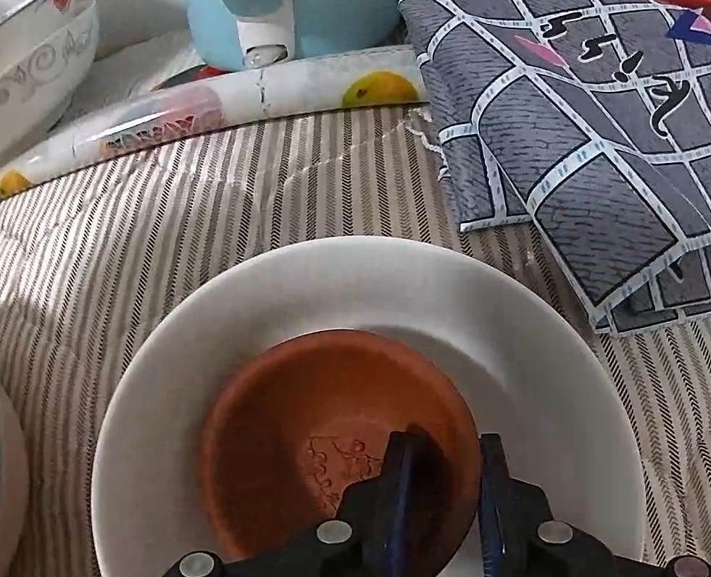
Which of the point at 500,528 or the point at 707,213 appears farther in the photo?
the point at 707,213

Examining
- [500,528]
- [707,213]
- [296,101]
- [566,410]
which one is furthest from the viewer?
[296,101]

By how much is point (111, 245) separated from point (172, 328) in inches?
5.16

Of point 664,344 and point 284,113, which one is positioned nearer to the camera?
point 664,344

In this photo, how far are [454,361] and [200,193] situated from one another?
156 mm

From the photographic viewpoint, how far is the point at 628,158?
0.394 feet

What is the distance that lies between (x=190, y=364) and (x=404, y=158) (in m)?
0.145

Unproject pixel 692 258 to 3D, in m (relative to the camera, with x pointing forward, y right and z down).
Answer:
(0.152, 0.143, -0.017)

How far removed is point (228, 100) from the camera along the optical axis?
21.3cm

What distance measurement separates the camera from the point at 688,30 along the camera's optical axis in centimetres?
15.4

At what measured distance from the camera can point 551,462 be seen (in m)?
0.093

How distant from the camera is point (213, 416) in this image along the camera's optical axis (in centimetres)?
10.4

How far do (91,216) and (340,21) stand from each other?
0.568ft

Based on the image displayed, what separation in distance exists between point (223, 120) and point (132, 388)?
171 mm

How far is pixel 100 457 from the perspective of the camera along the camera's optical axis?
8.4cm

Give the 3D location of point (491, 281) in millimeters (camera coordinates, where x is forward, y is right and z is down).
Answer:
(101, 31, -2)

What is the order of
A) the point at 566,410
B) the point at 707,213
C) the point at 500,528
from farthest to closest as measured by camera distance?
the point at 707,213, the point at 566,410, the point at 500,528

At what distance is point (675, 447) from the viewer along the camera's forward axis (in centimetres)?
12.4

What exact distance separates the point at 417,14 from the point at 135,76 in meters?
0.241

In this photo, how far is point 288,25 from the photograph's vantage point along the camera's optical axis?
0.216 metres

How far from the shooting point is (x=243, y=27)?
21.5 cm

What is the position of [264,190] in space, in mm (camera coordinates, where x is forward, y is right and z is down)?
(206, -44, -47)
